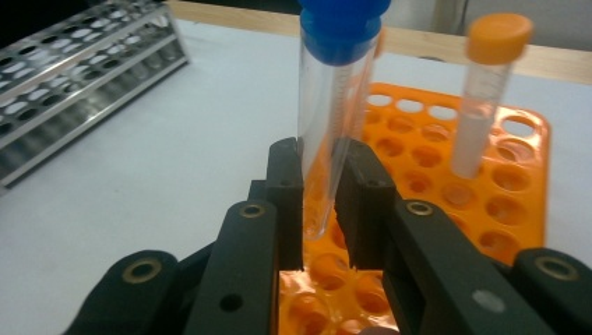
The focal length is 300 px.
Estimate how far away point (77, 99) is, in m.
0.30
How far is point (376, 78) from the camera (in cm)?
32.0
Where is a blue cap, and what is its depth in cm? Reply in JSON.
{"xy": [344, 31], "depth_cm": 5.1}
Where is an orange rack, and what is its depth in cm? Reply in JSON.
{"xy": [524, 194], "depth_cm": 15.7}
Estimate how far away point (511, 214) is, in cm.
15.2
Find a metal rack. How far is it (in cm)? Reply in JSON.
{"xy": [76, 77], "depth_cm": 30.6}
